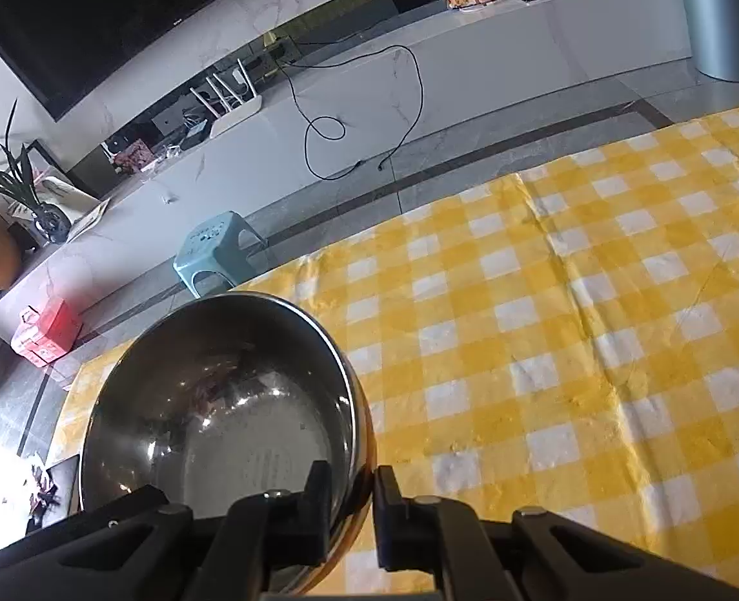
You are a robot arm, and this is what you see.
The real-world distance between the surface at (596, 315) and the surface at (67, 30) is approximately one hundred sixty-eight centimetres.
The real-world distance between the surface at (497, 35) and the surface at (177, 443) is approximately one hundred thirty-eight centimetres.
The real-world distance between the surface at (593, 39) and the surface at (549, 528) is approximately one hundred fifty-three centimetres.
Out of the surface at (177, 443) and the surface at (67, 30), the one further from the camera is the surface at (67, 30).
